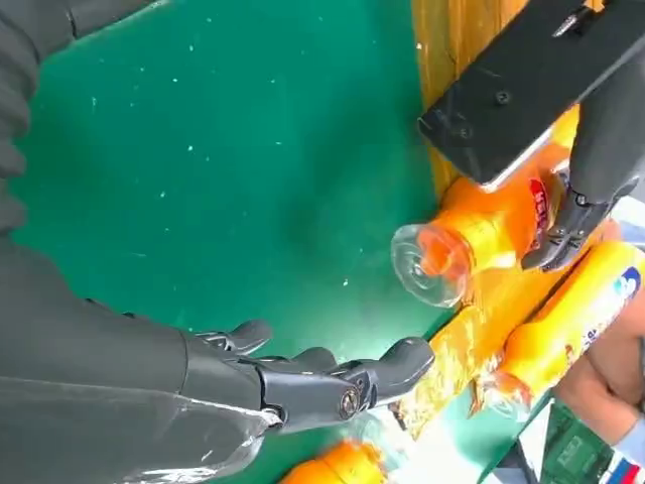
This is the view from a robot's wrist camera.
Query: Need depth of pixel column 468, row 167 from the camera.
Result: It's roughly 25.3 centimetres from the lens.
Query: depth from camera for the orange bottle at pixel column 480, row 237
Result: The orange bottle at pixel column 480, row 237 sits about 29.2 centimetres away.
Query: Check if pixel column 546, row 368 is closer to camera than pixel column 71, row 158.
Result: nope
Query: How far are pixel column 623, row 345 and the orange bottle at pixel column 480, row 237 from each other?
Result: My estimate is 49.6 centimetres.
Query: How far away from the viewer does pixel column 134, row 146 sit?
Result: 18.8 centimetres or so.
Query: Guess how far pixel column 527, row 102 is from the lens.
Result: It's about 22.7 centimetres away.
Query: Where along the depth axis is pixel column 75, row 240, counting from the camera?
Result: It's 18.7 centimetres away.
